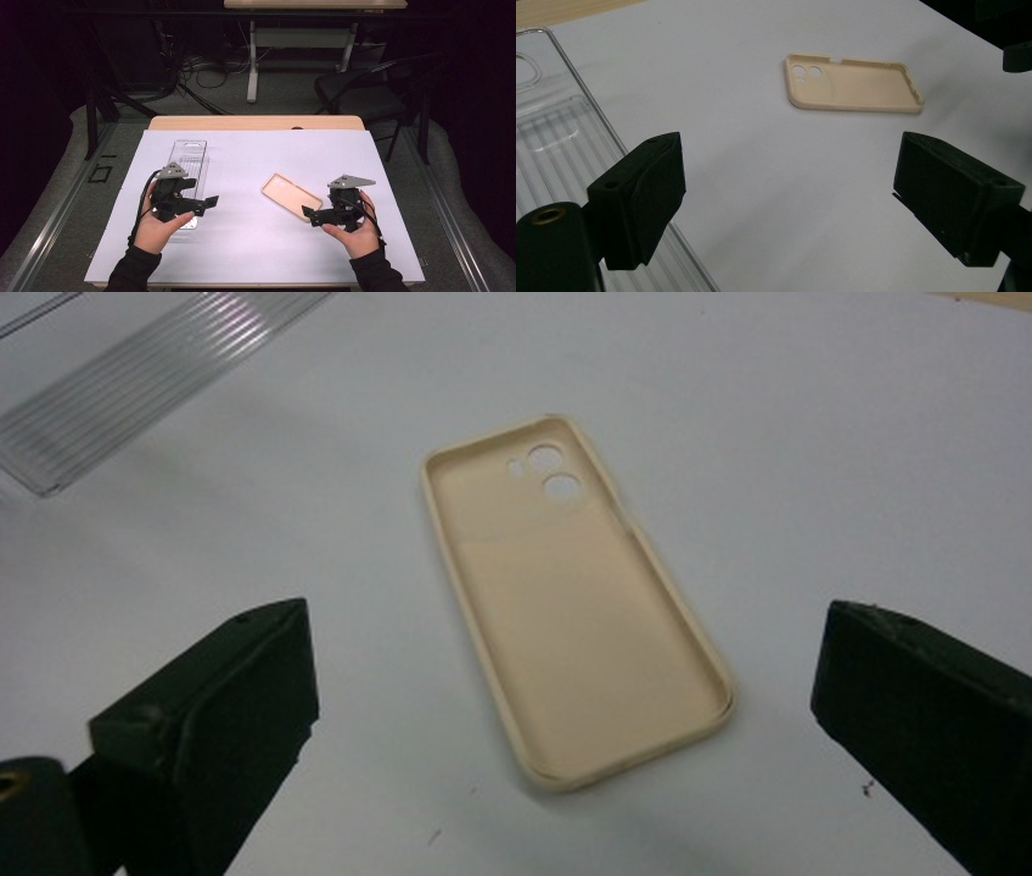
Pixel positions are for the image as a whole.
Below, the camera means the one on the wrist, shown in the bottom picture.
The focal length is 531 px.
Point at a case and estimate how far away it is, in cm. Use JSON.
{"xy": [573, 594], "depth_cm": 22.1}
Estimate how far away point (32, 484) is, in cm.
28.6
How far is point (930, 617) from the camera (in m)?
0.200
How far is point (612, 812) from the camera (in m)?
0.175
